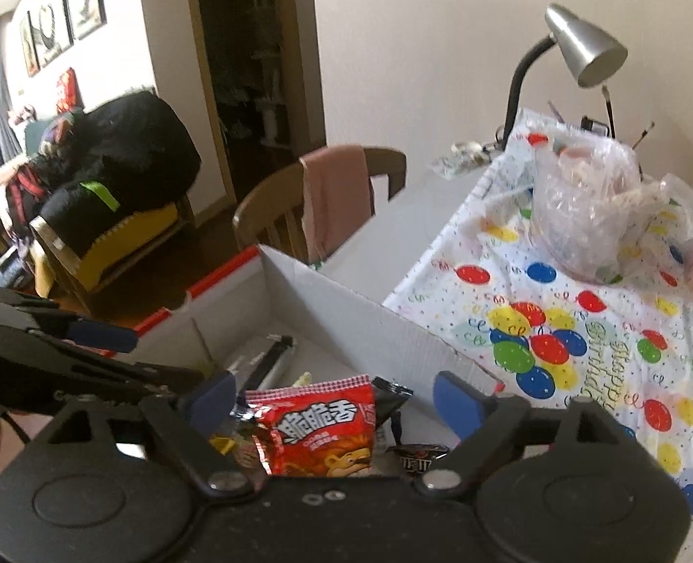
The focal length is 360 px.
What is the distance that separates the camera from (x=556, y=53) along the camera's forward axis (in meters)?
0.65

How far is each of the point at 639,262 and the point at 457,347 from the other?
0.41 metres

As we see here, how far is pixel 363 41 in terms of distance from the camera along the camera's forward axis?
902 mm

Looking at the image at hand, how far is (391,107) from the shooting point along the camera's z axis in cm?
99.4

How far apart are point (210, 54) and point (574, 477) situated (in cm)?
314.0

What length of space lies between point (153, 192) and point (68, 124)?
0.59 metres

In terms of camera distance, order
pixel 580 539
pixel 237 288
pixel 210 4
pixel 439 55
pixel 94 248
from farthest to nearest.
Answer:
pixel 210 4 → pixel 94 248 → pixel 439 55 → pixel 237 288 → pixel 580 539

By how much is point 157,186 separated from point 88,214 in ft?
1.23

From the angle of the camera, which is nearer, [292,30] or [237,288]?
[237,288]

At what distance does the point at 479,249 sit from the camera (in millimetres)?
518

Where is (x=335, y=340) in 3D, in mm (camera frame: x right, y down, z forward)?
(-12, 60, 372)

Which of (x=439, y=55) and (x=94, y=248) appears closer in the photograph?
(x=439, y=55)

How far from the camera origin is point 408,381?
323 mm

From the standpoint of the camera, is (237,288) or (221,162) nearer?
(237,288)

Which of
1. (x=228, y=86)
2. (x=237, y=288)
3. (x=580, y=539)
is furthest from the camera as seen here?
(x=228, y=86)

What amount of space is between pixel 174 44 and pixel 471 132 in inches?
60.84

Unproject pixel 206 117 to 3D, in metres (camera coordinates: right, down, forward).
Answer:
(-0.790, -0.940, 1.813)

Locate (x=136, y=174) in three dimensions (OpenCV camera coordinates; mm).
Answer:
(-926, -481, 1376)

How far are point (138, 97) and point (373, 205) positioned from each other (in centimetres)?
139.6

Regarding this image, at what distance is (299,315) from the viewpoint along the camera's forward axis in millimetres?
395

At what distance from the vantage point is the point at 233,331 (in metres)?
0.39

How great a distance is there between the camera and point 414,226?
1.917 ft

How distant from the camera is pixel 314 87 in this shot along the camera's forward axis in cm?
244.8
